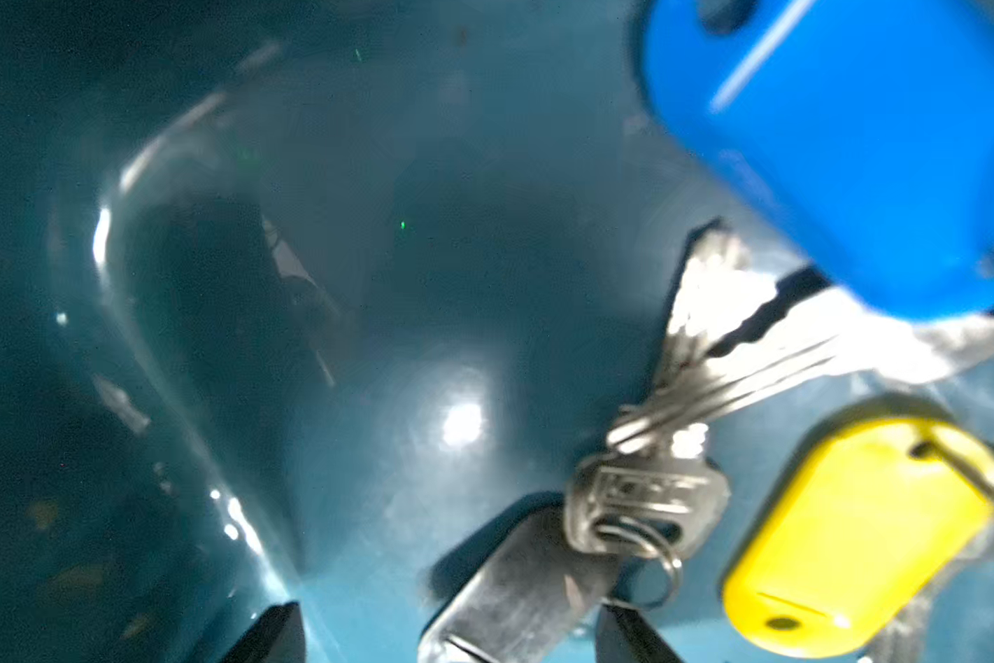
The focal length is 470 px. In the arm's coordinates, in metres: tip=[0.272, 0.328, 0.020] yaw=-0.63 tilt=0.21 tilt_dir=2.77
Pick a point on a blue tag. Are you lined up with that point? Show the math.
Blue tag: at (866, 118)
Where the gripper would land: (468, 615)
Error right in the picture ≈ 0.041 m
Error up in the picture ≈ 0.087 m
Picture right, in the arm's axes = (cos(yaw), sin(yaw)) = (cos(-0.63), sin(-0.63)) = (0.808, -0.589)
Picture up, in the arm's axes = (-sin(yaw), cos(yaw)) = (0.589, 0.808)
Move = error right × picture right + error up × picture up = 0.041 × (0.808, -0.589) + 0.087 × (0.589, 0.808) = (0.084, 0.046) m
Target = tip + move = (0.272, 0.328) + (0.084, 0.046) = (0.356, 0.374) m
Distance to move = √(0.084² + 0.046²) = 0.096 m
Lined up (within 0.02 m)? 0.096 ≥ 0.02, so no
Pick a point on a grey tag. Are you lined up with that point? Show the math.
Grey tag: at (502, 612)
Where the gripper would land: (468, 615)
Error right in the picture ≈ 0.007 m
Error up in the picture ≈ 0.003 m
Picture right, in the arm's axes = (cos(yaw), sin(yaw)) = (cos(-0.63), sin(-0.63)) = (0.808, -0.589)
Picture up, in the arm's axes = (-sin(yaw), cos(yaw)) = (0.589, 0.808)
Move = error right × picture right + error up × picture up = 0.007 × (0.808, -0.589) + 0.003 × (0.589, 0.808) = (0.007, -0.002) m
Target = tip + move = (0.272, 0.328) + (0.007, -0.002) = (0.279, 0.326) m
Distance to move = √(0.007² + (-0.002)²) = 0.007 m
Lined up (within 0.02 m)? 0.007 < 0.02, so yes
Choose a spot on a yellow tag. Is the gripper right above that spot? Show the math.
Yellow tag: at (852, 538)
Where the gripper would land: (468, 615)
Error right in the picture ≈ 0.060 m
Error up in the picture ≈ 0.031 m
Picture right, in the arm's axes = (cos(yaw), sin(yaw)) = (cos(-0.63), sin(-0.63)) = (0.808, -0.589)
Picture up, in the arm's axes = (-sin(yaw), cos(yaw)) = (0.589, 0.808)
Move = error right × picture right + error up × picture up = 0.060 × (0.808, -0.589) + 0.031 × (0.589, 0.808) = (0.067, -0.010) m
Target = tip + move = (0.272, 0.328) + (0.067, -0.010) = (0.339, 0.318) m
Distance to move = √(0.067² + (-0.010)²) = 0.068 m
Lined up (within 0.02 m)? 0.068 ≥ 0.02, so no
